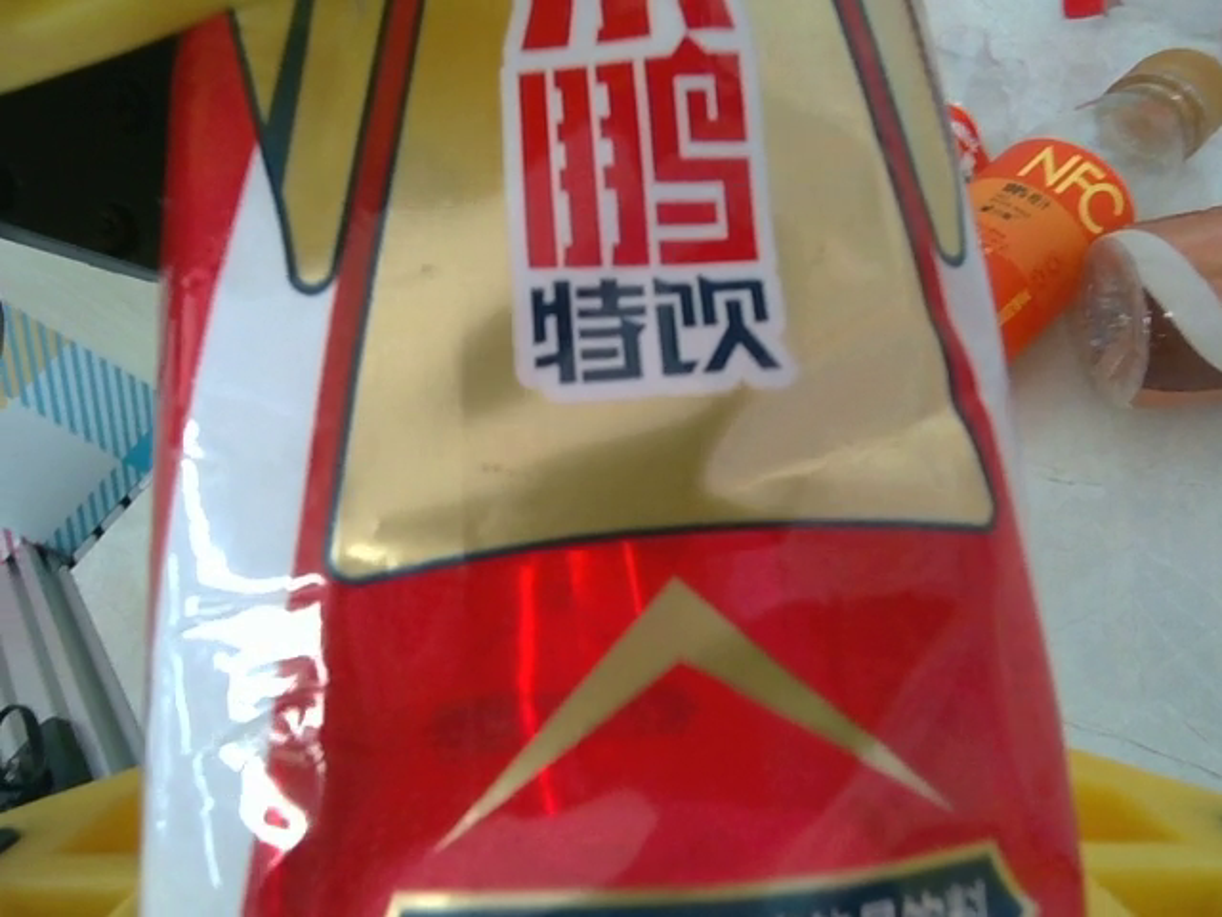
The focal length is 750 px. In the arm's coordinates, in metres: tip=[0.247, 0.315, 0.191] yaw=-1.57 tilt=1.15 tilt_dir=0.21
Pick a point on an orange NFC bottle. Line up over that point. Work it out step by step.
Orange NFC bottle: pixel (1100, 170)
Where the gripper would land: (614, 744)
Error right in the image ≈ 0.133 m
Error up in the image ≈ 0.205 m
Image right, in the arm's axes = (cos(yaw), sin(yaw)) = (cos(-1.57), sin(-1.57)) = (0.001, -1.000)
Image up, in the arm's axes = (-sin(yaw), cos(yaw)) = (1.000, 0.001)
Move = error right × image right + error up × image up = 0.133 × (0.001, -1.000) + 0.205 × (1.000, 0.001) = (0.205, -0.133) m
Target = tip + move = (0.247, 0.315) + (0.205, -0.133) = (0.452, 0.182) m
Distance to move = √(0.205² + (-0.133)²) = 0.244 m
Lined up before the move (within 0.02 m)? 0.244 ≥ 0.02, so no
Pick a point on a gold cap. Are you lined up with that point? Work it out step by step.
Gold cap: pixel (1186, 75)
Where the gripper would land: (614, 744)
Error right in the image ≈ 0.178 m
Error up in the image ≈ 0.253 m
Image right, in the arm's axes = (cos(yaw), sin(yaw)) = (cos(-1.57), sin(-1.57)) = (0.001, -1.000)
Image up, in the arm's axes = (-sin(yaw), cos(yaw)) = (1.000, 0.001)
Move = error right × image right + error up × image up = 0.178 × (0.001, -1.000) + 0.253 × (1.000, 0.001) = (0.253, -0.178) m
Target = tip + move = (0.247, 0.315) + (0.253, -0.178) = (0.500, 0.137) m
Distance to move = √(0.253² + (-0.178)²) = 0.309 m
Lined up (within 0.02 m)? 0.309 ≥ 0.02, so no
